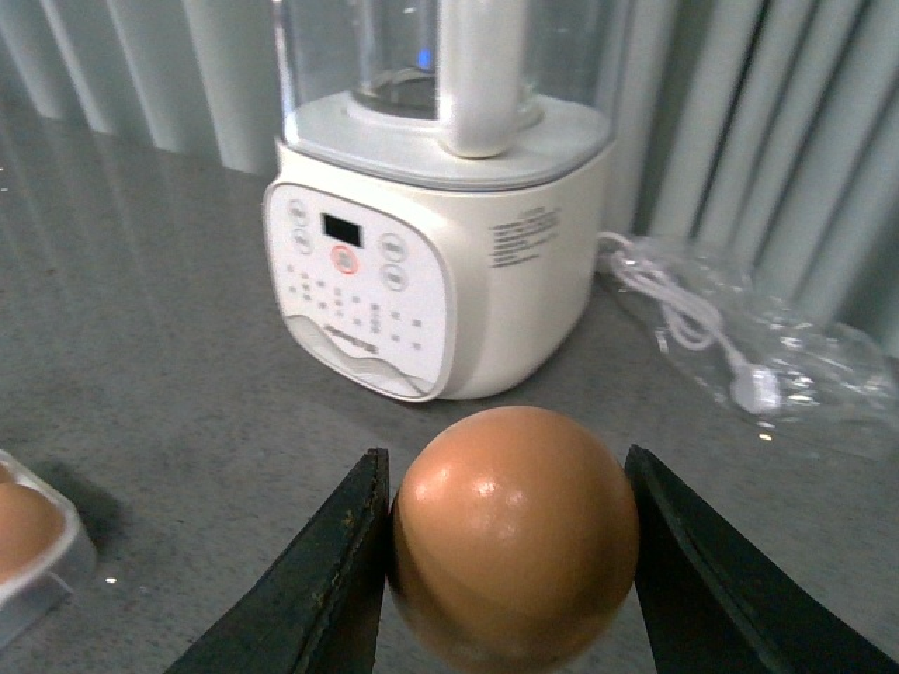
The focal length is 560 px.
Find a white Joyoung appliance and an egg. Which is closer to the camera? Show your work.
White Joyoung appliance: at (436, 197), depth ≈ 29.0 cm
Egg: at (513, 516), depth ≈ 8.1 cm
Compare the depths: 8.1 < 29.0
Answer: egg
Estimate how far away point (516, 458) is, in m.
0.085
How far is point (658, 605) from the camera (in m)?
0.082
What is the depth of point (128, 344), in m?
0.458
